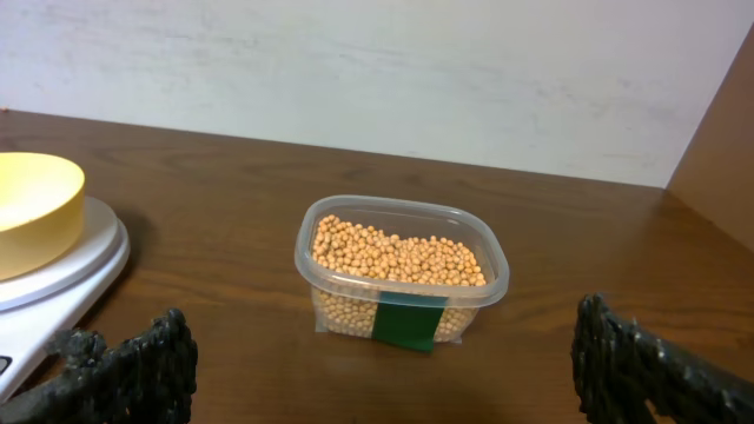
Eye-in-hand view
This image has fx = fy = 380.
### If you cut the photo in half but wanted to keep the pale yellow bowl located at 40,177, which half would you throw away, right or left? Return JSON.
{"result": "right"}

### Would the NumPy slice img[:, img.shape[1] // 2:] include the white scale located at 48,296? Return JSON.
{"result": "no"}

